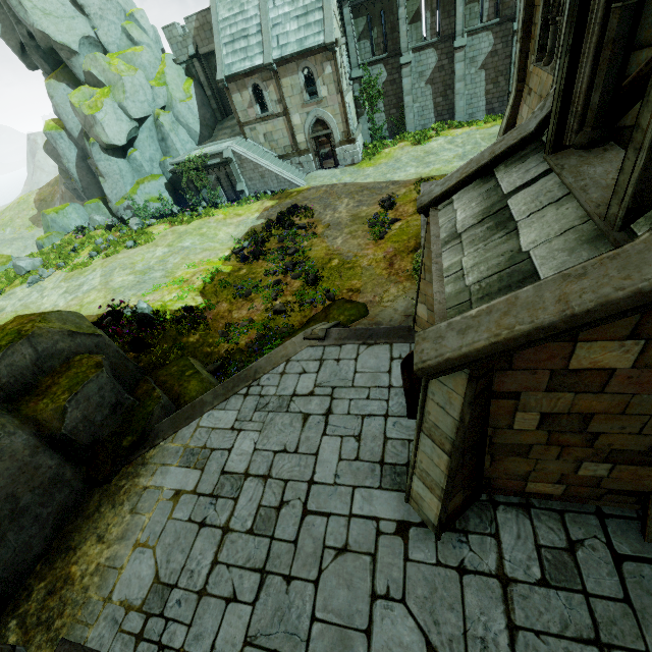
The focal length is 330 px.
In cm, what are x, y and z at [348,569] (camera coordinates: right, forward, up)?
(40, 575, -431)

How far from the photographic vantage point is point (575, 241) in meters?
3.51

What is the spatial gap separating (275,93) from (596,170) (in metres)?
25.4

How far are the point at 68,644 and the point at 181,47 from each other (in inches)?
1419

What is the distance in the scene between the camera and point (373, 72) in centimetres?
2520

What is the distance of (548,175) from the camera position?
4578 mm

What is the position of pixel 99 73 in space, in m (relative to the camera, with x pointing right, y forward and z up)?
(-16.62, 23.91, 18.49)

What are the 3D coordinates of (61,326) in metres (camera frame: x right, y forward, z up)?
(-7.66, 9.45, -0.01)

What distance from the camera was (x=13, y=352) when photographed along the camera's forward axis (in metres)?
8.27

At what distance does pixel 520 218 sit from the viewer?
4.42 m

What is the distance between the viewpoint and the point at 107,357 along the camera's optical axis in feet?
33.9

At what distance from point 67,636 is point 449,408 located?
823 centimetres

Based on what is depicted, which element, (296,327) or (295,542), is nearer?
(295,542)

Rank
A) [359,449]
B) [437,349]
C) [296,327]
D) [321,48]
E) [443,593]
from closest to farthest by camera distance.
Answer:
[437,349] < [443,593] < [359,449] < [296,327] < [321,48]

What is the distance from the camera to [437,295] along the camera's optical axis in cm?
455

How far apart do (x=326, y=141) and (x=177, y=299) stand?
1940 cm

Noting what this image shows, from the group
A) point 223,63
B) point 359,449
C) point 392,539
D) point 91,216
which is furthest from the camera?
point 91,216

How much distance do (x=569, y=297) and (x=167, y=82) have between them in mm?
33644

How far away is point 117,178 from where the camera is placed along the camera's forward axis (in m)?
26.3

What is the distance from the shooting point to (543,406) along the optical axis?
4039 millimetres

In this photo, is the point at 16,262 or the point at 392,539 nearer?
the point at 392,539

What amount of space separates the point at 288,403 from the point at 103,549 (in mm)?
5058

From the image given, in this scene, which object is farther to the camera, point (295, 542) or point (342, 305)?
point (342, 305)
